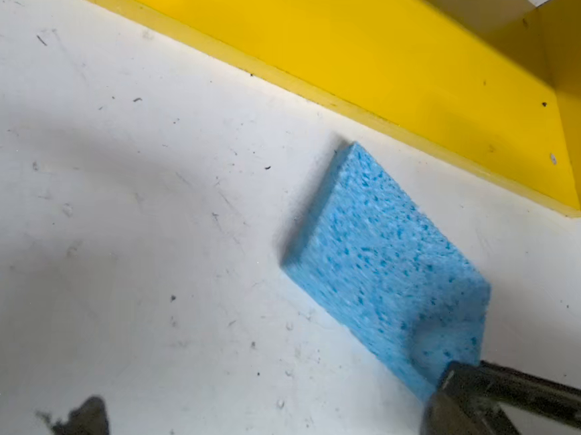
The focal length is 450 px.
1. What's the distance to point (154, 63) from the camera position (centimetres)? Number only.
19.2
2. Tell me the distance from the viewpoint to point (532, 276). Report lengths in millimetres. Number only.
340
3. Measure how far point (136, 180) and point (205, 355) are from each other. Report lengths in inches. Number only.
2.7
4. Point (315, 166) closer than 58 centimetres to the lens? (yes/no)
yes
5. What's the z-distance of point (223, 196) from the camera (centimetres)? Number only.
20.0
